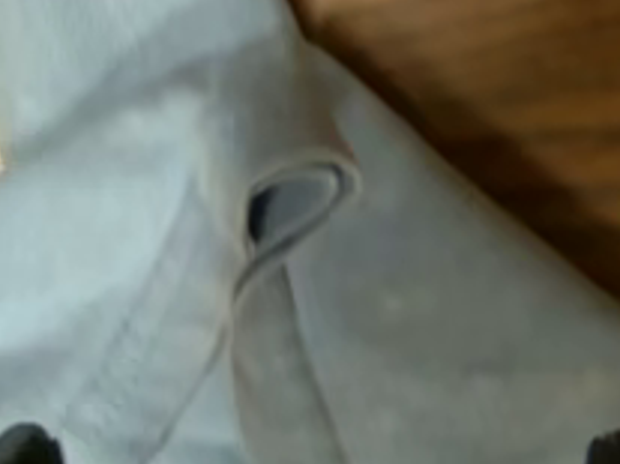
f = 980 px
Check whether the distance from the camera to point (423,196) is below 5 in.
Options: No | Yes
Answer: No
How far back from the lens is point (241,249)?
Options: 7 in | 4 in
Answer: 7 in
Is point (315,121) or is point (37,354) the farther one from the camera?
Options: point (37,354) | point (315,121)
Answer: point (37,354)
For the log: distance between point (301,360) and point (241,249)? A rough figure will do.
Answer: 1 in
